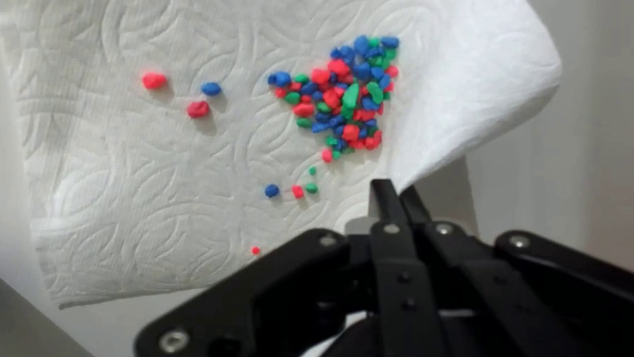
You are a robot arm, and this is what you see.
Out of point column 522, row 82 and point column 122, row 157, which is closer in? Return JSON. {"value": "point column 522, row 82"}
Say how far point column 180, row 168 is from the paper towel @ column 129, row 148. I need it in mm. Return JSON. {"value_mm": 22}
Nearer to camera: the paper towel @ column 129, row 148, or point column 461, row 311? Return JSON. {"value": "point column 461, row 311"}
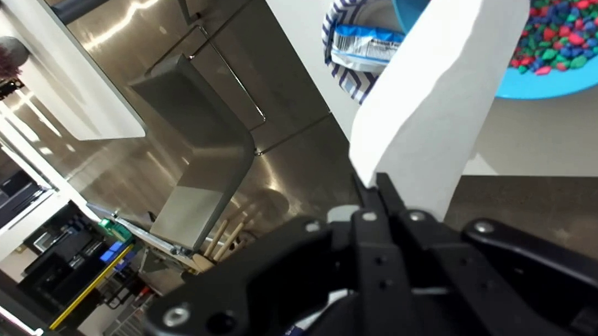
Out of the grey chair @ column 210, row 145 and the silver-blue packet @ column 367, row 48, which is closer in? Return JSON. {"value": "silver-blue packet"}
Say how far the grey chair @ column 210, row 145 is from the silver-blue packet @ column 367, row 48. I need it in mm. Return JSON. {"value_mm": 961}
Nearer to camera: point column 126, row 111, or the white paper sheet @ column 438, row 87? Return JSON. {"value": "white paper sheet @ column 438, row 87"}
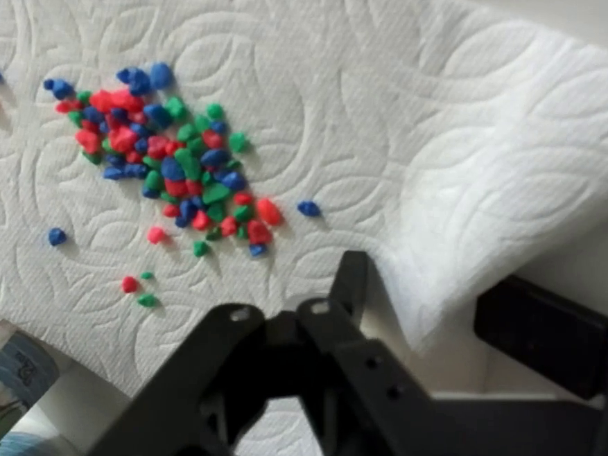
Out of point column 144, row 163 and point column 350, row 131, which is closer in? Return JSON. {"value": "point column 350, row 131"}
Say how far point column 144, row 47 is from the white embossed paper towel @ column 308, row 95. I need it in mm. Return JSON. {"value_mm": 55}
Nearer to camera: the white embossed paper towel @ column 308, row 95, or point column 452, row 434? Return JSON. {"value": "point column 452, row 434"}
